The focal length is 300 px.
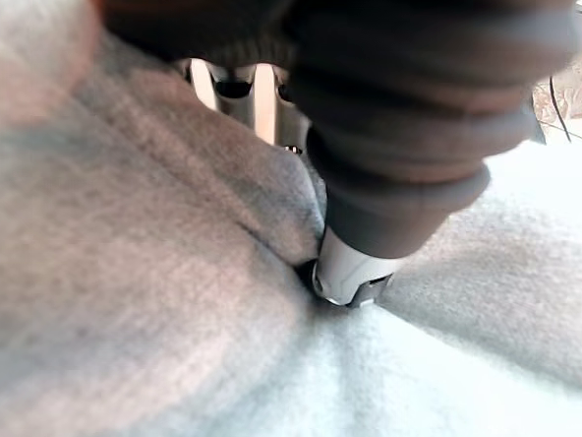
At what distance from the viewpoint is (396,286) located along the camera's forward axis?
0.093 m

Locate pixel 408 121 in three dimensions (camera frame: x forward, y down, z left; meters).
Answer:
(0.052, -0.016, -0.020)

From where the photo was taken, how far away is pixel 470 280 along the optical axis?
0.271 ft

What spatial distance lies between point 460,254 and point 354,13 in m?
0.067

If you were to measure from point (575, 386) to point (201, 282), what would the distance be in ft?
0.343

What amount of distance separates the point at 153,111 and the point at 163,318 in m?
0.048

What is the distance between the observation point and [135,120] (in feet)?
0.229

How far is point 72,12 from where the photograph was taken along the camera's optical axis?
0.210 feet

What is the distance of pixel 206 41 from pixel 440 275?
85 millimetres

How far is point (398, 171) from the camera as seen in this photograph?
0.060 meters

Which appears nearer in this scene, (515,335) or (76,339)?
(76,339)

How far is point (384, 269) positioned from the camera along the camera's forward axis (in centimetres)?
7.3

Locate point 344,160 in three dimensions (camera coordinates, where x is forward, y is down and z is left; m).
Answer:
(0.064, -0.012, -0.011)

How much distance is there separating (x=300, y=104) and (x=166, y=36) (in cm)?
3.5

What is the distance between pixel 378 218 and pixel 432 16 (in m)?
0.038

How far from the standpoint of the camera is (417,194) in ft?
0.202

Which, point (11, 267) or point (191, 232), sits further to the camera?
point (191, 232)

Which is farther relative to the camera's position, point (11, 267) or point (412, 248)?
point (412, 248)

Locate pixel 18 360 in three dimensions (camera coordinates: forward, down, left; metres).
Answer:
(0.046, 0.022, 0.042)

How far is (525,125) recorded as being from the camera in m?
0.056

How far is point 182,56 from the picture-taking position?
0.077m
